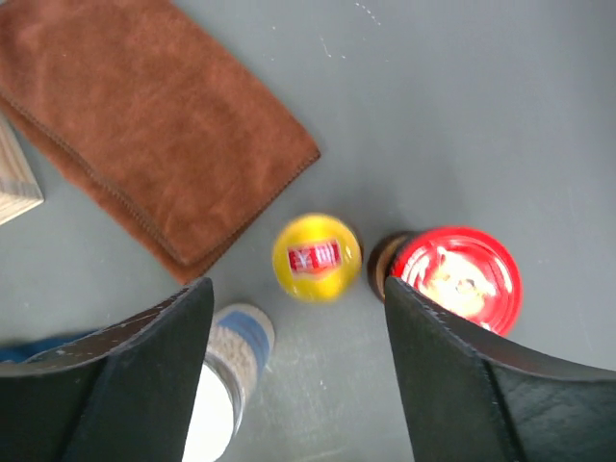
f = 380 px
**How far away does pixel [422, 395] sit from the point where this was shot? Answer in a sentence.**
From the lens, pixel [422, 395] is about 10 cm away.

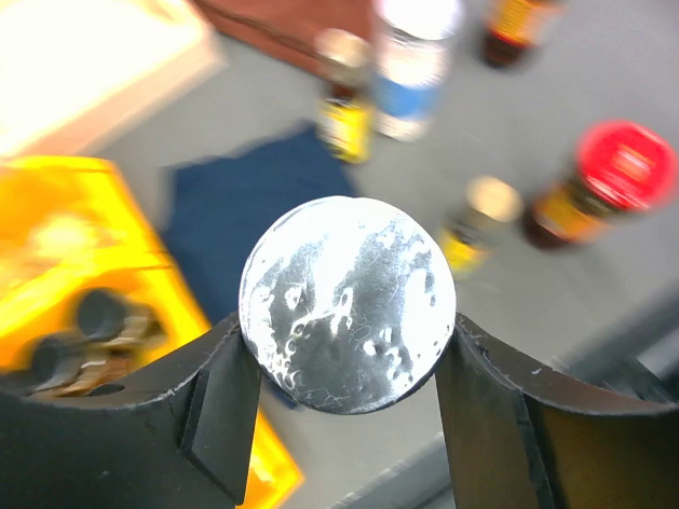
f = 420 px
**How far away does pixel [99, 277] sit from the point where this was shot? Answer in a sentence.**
From the lens, pixel [99, 277] is about 36 cm away.

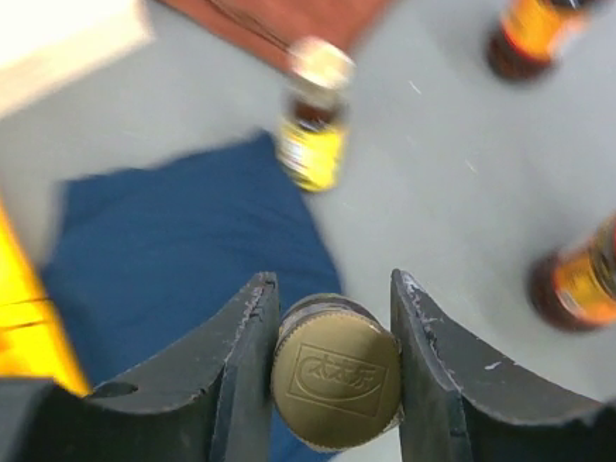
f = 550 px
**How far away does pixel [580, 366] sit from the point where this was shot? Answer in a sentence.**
From the lens, pixel [580, 366] is about 41 cm away.

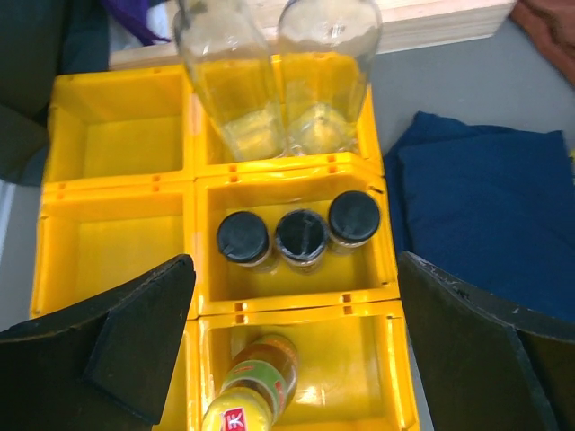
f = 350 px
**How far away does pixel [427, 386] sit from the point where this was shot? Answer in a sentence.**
From the lens, pixel [427, 386] is about 11 cm away.

